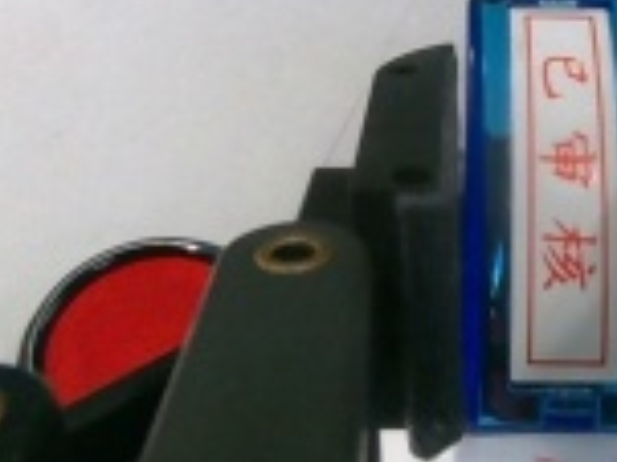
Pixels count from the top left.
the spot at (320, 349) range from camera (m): 0.068
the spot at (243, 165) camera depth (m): 0.298
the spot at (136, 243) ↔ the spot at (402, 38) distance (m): 0.129
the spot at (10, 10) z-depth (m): 0.349
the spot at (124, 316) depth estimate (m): 0.253
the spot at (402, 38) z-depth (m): 0.329
